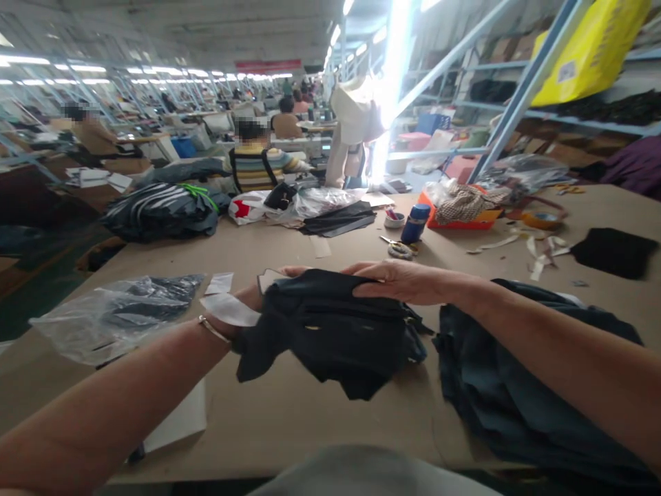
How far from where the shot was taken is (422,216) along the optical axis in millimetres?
766

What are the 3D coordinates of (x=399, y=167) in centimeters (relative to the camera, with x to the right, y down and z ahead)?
(51.4, -79.0, 162.3)

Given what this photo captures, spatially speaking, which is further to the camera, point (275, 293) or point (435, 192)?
point (435, 192)

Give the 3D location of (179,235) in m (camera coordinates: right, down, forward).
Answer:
(-0.641, -0.072, 0.921)

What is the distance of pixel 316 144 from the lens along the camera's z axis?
1777 mm

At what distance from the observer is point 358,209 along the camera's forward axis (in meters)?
1.061

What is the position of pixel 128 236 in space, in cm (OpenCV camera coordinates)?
(-82.3, -6.3, 87.9)

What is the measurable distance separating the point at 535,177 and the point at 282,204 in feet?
4.111

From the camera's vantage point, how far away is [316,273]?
7.97 inches

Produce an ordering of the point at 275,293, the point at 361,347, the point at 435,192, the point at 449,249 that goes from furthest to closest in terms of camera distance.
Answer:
the point at 435,192 → the point at 449,249 → the point at 361,347 → the point at 275,293

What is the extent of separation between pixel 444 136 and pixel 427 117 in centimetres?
36.8

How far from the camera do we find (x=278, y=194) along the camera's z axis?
0.973 m

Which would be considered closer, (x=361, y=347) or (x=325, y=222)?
(x=361, y=347)

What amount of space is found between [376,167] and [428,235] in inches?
23.28

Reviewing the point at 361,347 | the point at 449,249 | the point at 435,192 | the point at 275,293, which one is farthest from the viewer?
the point at 435,192

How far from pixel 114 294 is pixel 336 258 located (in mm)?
632

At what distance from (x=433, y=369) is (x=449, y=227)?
2.287 ft

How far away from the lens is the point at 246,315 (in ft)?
0.608

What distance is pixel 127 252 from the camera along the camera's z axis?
0.900 metres

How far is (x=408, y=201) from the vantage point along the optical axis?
3.911 ft

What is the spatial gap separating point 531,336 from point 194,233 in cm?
110.2

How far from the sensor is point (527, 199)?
116.4cm
